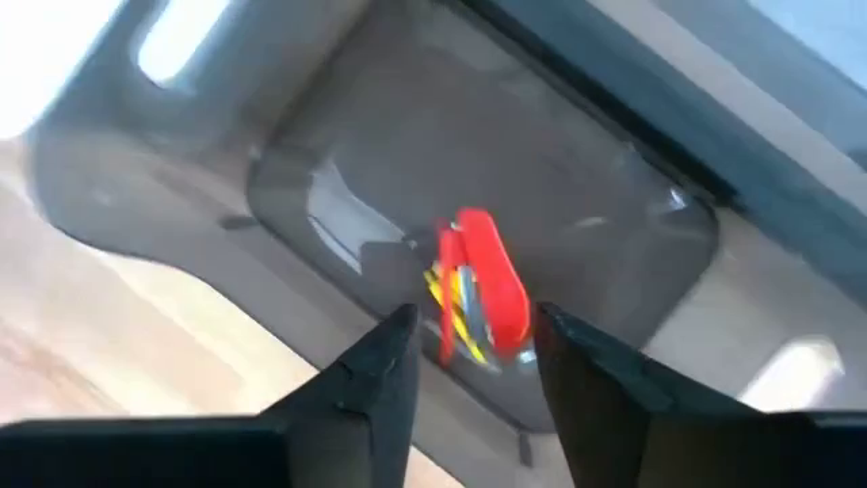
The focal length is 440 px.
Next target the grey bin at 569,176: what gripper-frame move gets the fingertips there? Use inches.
right by 1.6 inches / up by 0.8 inches / forward by 3.1 inches
